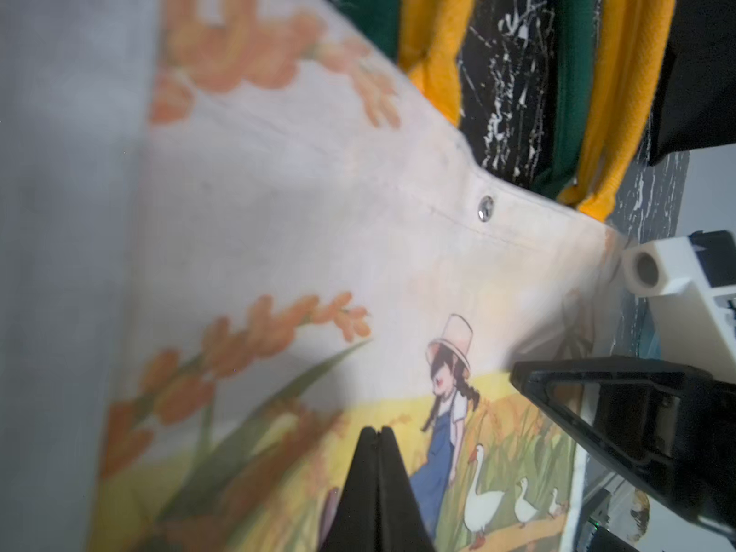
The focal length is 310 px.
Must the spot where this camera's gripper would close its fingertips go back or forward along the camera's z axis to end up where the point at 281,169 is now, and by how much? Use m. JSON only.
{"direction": "back", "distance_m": 0.019}

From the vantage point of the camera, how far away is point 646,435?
152 millimetres

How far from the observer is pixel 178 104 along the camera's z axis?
62 millimetres

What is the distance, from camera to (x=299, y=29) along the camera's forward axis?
0.07 meters

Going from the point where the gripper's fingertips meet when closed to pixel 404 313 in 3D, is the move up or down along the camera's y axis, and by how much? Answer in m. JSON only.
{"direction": "up", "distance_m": 0.035}

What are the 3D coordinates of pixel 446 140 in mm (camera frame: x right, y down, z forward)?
(29, -46, 110)

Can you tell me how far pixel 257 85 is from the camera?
0.229ft

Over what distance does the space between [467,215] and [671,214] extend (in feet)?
1.82

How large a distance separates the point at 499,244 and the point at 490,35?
103 millimetres

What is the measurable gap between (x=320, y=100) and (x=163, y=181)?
0.04 m

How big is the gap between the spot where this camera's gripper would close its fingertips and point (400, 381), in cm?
3.2

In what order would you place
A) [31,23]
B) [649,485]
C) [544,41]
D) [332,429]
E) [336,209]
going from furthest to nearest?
[544,41] > [649,485] > [332,429] > [336,209] > [31,23]

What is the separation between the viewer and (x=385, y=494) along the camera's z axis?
6.7 centimetres

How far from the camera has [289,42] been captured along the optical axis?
72 millimetres

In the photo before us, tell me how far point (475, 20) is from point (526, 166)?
8.3 cm

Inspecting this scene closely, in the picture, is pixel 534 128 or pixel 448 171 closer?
pixel 448 171

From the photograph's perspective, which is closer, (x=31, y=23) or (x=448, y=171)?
(x=31, y=23)

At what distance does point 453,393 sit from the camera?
0.15m

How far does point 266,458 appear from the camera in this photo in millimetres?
102

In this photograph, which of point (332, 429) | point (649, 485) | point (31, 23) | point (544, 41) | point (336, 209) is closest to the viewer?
point (31, 23)

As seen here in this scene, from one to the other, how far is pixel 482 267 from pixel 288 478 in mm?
113

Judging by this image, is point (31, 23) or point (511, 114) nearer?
point (31, 23)

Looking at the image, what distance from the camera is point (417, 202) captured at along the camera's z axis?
0.358ft

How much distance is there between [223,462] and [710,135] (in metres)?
0.51

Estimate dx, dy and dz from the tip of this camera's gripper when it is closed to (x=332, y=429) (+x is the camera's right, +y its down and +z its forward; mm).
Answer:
(-16, 4, 18)

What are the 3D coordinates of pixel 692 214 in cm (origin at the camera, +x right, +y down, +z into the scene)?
(57.5, -10.3, 52.4)

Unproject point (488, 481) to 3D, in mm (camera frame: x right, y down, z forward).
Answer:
(72, 114, 183)
